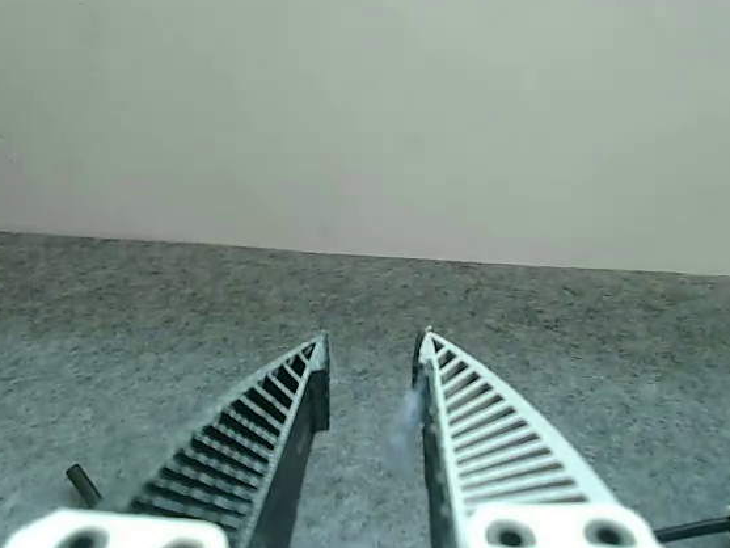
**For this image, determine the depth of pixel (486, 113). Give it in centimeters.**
Maybe 33.7 centimeters.

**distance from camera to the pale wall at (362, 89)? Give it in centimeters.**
About 34.0 centimeters from the camera.

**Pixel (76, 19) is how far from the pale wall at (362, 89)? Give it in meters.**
Roughly 0.171 meters in a straight line.

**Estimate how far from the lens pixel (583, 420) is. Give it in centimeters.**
25.9 centimeters or so.

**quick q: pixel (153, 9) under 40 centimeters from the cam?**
yes

